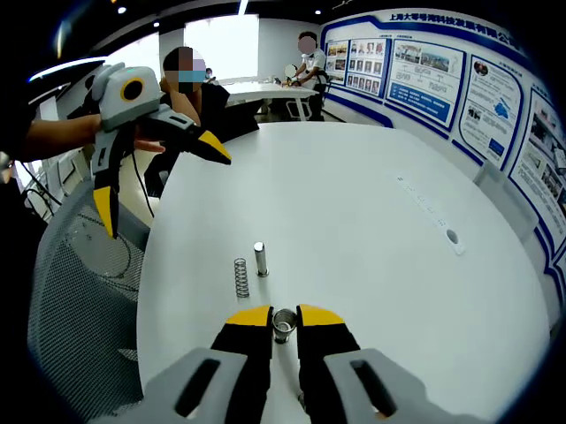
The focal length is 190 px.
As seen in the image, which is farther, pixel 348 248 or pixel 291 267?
pixel 348 248

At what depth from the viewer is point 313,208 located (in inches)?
13.05

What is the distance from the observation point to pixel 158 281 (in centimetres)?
21.2

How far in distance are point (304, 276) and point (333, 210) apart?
0.14m

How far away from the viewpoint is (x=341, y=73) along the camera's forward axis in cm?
278.9

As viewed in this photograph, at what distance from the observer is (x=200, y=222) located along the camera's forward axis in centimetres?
29.9

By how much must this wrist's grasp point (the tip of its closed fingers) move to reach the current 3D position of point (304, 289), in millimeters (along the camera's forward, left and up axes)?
(99, -19, -28)

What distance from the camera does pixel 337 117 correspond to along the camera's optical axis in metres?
3.50

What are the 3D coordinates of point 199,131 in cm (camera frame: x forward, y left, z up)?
(18.3, 10.1, 10.2)

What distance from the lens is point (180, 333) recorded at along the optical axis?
0.17 meters

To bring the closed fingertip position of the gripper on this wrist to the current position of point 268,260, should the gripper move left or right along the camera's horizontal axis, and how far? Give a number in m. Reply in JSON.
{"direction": "left", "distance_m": 0.029}

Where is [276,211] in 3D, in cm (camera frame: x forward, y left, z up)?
(32.2, 1.7, 1.2)

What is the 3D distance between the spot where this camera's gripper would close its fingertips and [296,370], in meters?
0.10

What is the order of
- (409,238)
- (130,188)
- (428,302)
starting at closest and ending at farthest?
(428,302)
(409,238)
(130,188)

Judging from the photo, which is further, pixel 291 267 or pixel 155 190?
pixel 155 190

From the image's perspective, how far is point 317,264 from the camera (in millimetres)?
251

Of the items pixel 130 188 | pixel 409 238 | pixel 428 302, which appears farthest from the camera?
pixel 130 188

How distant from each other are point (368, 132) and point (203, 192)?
0.71 m

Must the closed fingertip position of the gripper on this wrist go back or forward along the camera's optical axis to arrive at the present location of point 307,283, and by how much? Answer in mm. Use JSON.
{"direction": "forward", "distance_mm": 104}

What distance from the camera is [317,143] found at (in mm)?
552

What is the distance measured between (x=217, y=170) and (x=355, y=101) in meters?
3.42

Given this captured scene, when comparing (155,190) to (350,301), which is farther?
(155,190)

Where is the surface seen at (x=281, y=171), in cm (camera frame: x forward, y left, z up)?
(41.8, 1.1, 10.7)

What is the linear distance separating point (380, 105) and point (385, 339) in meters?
3.08

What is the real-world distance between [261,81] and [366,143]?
3.83m

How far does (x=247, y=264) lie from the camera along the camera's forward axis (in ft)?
0.81

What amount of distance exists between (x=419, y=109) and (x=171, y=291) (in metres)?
2.69
